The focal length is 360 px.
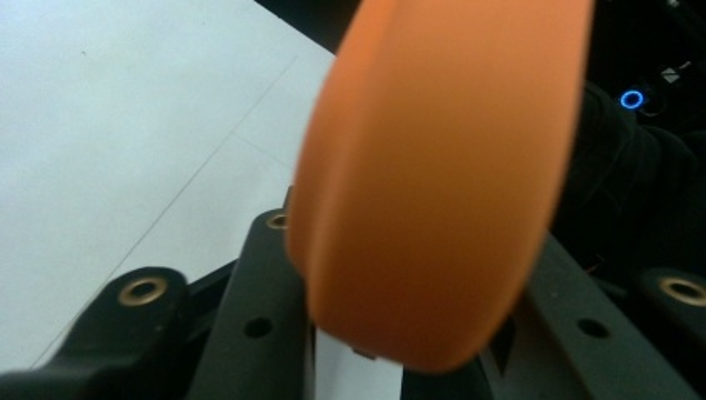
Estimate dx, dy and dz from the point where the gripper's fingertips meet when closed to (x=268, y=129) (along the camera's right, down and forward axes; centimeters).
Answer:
(-8.5, -6.3, 23.5)

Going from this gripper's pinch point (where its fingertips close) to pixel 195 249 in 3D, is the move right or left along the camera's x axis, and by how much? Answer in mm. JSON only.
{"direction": "left", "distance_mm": 108}

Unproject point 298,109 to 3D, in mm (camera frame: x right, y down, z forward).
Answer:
(-58, -97, 386)

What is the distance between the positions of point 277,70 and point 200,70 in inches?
3.62

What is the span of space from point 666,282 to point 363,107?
0.069m

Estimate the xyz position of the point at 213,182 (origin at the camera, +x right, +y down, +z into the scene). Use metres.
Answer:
(-0.106, -0.014, 0.275)

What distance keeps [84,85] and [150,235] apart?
0.133 meters

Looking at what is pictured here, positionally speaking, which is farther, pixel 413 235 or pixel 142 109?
pixel 142 109

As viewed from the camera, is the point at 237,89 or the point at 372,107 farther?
the point at 237,89

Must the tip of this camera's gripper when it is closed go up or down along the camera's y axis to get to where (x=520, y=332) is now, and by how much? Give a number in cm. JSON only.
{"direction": "down", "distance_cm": 2.8}

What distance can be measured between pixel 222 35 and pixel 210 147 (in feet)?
0.556

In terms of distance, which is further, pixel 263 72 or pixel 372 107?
pixel 263 72

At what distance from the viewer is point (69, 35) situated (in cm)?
28.3

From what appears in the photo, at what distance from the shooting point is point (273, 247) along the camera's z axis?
7.9cm

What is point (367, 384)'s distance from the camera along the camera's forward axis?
0.245 meters

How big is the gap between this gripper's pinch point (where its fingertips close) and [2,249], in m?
0.201

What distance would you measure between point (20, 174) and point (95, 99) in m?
0.080

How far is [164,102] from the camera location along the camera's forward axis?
0.294 m

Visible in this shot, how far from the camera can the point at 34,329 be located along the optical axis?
0.563 ft

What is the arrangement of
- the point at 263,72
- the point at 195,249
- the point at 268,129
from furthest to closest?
the point at 263,72 → the point at 268,129 → the point at 195,249

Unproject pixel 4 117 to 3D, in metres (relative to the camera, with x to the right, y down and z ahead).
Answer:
(-0.215, -0.051, 0.221)

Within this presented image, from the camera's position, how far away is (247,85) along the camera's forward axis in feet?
1.191

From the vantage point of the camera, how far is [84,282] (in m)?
0.193

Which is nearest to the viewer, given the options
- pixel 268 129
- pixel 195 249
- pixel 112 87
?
pixel 195 249

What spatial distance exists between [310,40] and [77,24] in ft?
0.879

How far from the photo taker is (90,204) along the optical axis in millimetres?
218

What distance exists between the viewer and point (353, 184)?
48 millimetres
